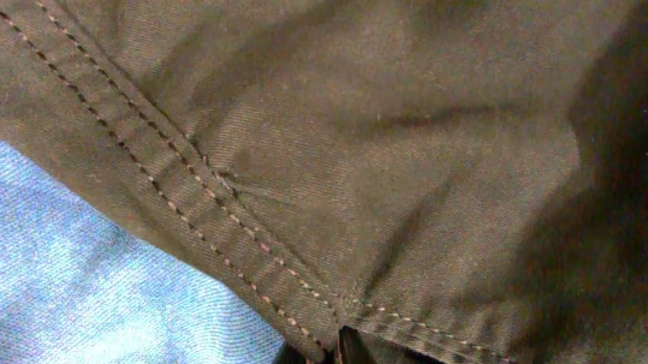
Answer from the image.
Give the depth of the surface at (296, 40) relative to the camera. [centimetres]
11.7 cm.
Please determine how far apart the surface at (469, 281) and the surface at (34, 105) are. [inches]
5.2 in.
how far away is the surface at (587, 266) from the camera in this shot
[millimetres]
152 mm.
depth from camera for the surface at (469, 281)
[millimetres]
132 mm.
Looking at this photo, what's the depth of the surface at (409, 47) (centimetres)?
13.5 cm.
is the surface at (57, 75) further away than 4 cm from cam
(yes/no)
Yes.
